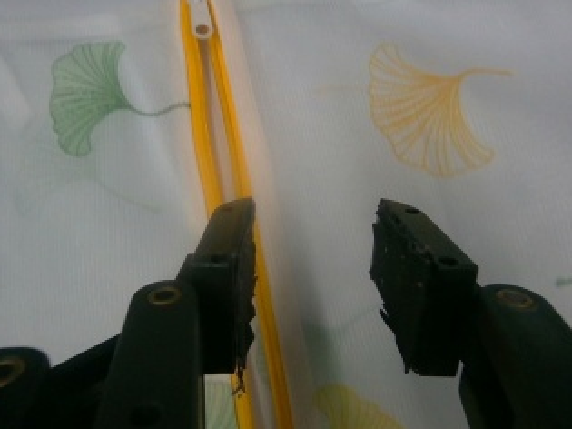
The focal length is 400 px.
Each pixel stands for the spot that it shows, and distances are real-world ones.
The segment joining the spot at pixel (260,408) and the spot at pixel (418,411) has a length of 5 centimetres.
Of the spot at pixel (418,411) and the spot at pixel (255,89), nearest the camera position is the spot at pixel (418,411).
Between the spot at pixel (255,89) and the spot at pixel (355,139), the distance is 5 centimetres.
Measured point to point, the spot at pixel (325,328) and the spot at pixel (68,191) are 11 centimetres apart.
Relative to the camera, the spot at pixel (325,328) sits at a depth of 14 centimetres.
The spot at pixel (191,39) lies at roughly 16 centimetres from the camera.
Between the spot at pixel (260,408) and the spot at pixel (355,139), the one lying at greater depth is the spot at pixel (355,139).
